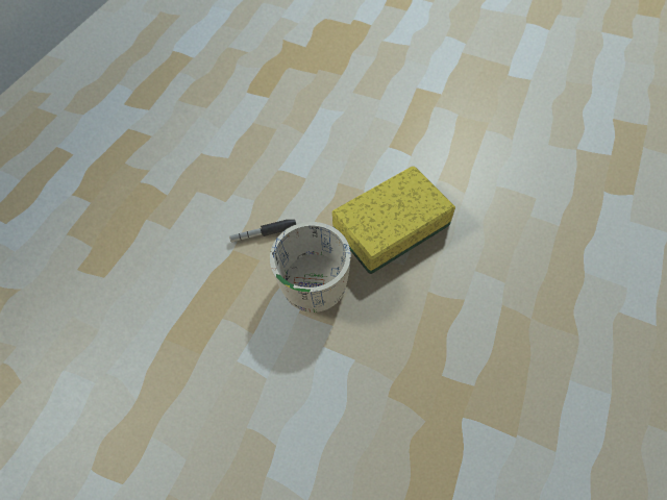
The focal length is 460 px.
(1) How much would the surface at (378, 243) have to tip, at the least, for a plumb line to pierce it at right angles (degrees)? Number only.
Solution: 0
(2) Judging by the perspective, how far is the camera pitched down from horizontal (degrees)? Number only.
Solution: 59
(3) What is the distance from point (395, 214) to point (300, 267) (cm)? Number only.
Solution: 10
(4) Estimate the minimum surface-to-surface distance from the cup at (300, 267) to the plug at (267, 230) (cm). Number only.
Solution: 3
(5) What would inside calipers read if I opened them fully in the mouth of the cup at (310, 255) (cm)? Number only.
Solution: 6
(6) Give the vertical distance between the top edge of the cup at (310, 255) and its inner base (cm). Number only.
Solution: 4
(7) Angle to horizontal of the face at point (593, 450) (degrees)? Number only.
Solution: 0
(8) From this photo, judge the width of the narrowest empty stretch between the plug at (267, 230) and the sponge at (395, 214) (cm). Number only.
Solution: 3
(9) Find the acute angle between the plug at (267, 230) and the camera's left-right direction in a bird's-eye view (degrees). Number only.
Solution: 16
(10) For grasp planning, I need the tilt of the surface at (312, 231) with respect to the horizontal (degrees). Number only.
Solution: 87
